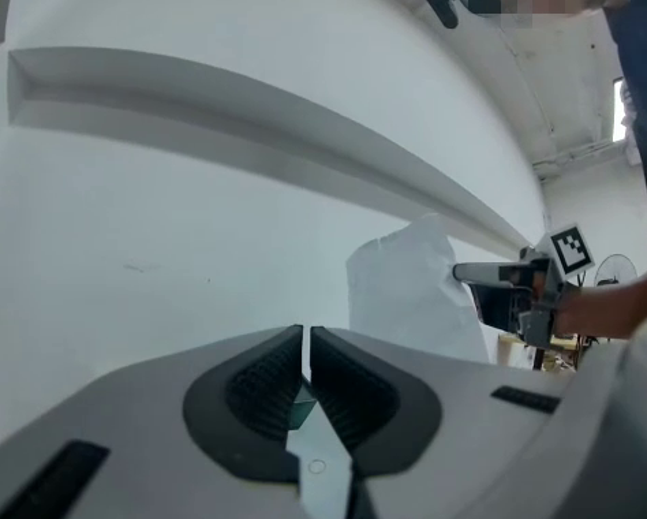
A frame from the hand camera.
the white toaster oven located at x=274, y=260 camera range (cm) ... No white toaster oven in this image.
